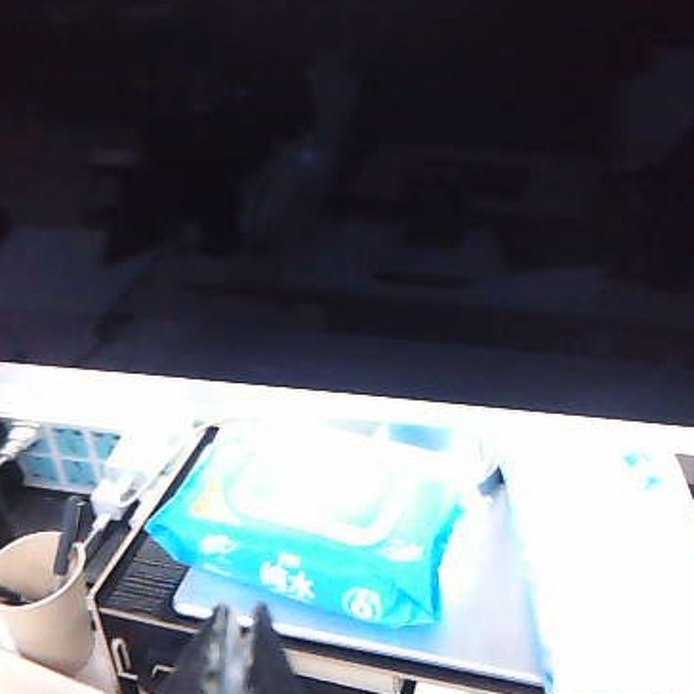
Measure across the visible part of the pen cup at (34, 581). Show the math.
Physical size ~ 9.5 cm
Edges: (29, 535), (43, 664)
Size in pixels = sqrt((43 - 29)**2 + (664 - 535)**2) = 130 px
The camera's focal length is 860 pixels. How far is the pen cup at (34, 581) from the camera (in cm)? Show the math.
Depth = focal length * physical size / size in pixels = 860 * 9.5 / 130 = 62.8 cm
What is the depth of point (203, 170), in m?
0.474
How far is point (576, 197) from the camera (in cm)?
42.1
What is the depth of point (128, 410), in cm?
80.5
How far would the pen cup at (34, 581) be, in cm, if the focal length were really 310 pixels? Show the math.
Depth = focal length * physical size / size in pixels = 310 * 9.5 / 130 = 22.7 cm
